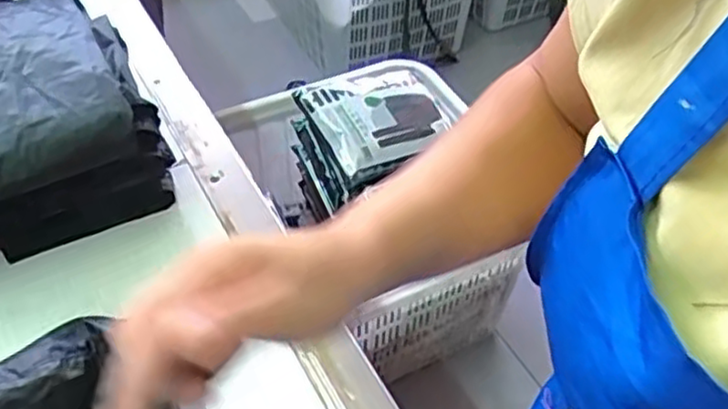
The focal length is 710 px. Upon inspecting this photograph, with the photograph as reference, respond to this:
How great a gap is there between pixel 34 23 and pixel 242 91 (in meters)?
2.08

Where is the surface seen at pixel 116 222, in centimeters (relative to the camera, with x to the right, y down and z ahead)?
(-23.6, 1.7, 67.7)

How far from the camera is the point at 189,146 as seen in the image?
76.1 cm

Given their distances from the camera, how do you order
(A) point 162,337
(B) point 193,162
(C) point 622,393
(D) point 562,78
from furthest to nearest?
(B) point 193,162 > (D) point 562,78 > (A) point 162,337 > (C) point 622,393

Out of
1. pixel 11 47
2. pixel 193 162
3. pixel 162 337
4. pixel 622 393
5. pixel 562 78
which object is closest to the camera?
pixel 622 393

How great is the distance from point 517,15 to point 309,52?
0.81 metres

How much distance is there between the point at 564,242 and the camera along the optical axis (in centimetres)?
30.2

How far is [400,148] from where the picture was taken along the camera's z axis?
4.671 feet

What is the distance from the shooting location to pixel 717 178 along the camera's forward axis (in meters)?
0.23

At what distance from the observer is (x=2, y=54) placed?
25.93 inches

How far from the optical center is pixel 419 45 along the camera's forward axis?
2469 millimetres

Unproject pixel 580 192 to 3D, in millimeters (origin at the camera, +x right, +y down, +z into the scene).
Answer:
(88, -5, 289)

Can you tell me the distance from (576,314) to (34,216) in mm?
525

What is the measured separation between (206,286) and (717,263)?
181 mm

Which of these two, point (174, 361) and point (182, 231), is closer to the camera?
point (174, 361)

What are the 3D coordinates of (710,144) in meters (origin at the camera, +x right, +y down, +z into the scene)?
(0.113, -0.020, 0.233)

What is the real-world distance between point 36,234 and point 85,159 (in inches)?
3.74

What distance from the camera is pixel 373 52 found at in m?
2.42

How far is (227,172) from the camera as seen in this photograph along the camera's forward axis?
0.74 meters

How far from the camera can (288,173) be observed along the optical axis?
1.71 meters

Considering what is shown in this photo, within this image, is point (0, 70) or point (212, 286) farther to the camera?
point (0, 70)

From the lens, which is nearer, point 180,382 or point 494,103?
point 180,382

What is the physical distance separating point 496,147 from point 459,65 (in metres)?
2.29
